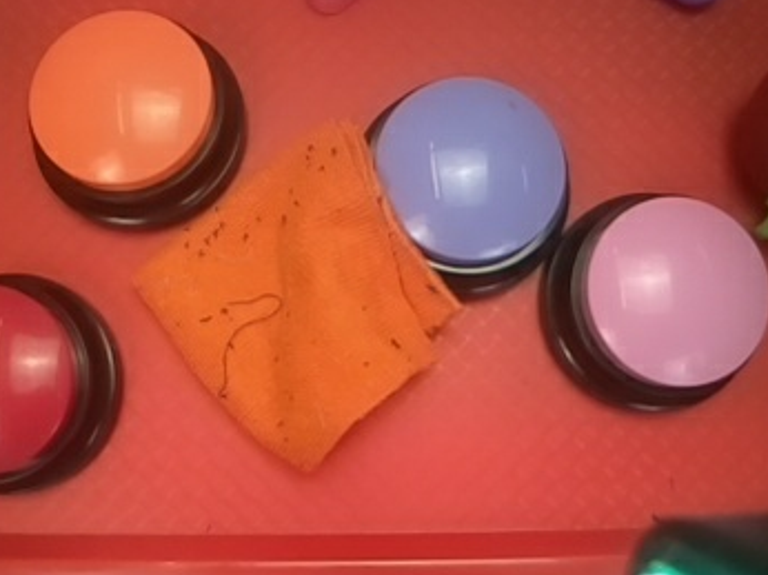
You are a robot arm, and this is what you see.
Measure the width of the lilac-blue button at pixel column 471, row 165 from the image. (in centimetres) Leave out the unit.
6.8

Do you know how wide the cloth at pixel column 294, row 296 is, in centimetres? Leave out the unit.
9.6

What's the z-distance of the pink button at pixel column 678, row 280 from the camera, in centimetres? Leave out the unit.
26.6

